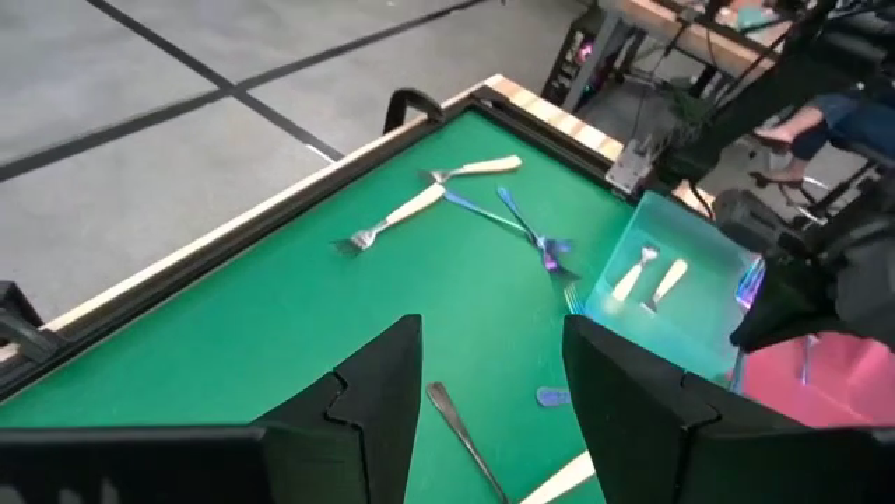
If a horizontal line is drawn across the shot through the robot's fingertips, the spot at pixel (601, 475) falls below it.
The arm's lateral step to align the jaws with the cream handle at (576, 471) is 11 centimetres to the right.
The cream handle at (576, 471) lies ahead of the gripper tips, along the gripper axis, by 24 centimetres.
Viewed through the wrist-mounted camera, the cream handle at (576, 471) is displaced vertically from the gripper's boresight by 29 centimetres down.
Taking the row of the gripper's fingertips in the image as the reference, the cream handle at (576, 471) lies below it.
